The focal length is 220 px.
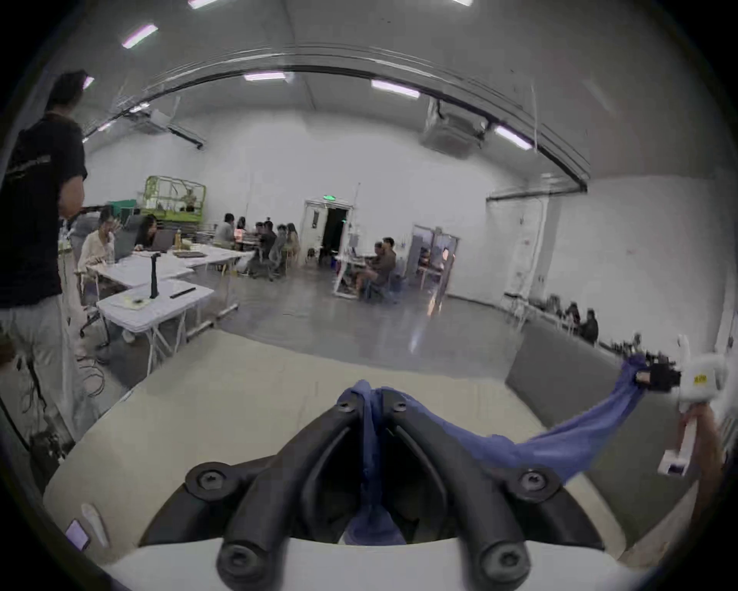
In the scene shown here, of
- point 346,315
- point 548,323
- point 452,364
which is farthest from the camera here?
point 346,315

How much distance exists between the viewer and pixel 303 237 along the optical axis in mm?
6547

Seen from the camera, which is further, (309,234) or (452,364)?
(309,234)

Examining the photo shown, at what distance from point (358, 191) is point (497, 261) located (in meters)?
5.47

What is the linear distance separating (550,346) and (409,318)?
320.7 cm

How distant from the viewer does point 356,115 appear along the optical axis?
5.52m

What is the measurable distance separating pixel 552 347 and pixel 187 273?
2418 mm

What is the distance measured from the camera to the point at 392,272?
4.30 metres

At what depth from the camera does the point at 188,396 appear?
1.989ft

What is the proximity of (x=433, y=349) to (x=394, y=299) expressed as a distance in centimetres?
242.7

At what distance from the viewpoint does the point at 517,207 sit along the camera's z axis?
261.48 inches

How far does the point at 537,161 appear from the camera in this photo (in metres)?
4.70

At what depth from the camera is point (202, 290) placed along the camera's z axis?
1034 mm

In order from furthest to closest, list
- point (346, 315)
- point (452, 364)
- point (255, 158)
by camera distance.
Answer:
point (255, 158) → point (346, 315) → point (452, 364)

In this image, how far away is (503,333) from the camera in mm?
4568

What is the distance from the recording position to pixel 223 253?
6.941 feet

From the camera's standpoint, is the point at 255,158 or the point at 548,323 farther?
the point at 255,158

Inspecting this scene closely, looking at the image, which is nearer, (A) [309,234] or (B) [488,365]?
(B) [488,365]

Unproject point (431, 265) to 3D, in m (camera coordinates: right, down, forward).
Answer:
(2.085, -1.043, 7.129)

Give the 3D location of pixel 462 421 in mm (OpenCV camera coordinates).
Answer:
(445, 598, 883)

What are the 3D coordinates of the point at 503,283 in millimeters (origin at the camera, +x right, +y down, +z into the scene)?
(5106, -494, 7338)

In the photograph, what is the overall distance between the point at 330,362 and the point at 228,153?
8.08 meters

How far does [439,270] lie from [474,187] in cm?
320.7
